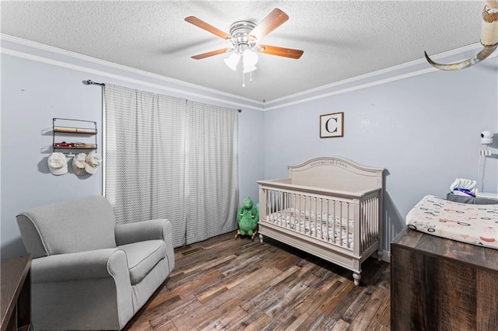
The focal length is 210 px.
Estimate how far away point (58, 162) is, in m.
1.979
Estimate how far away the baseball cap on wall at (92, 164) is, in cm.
215.8
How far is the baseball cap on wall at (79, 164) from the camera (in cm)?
211.1
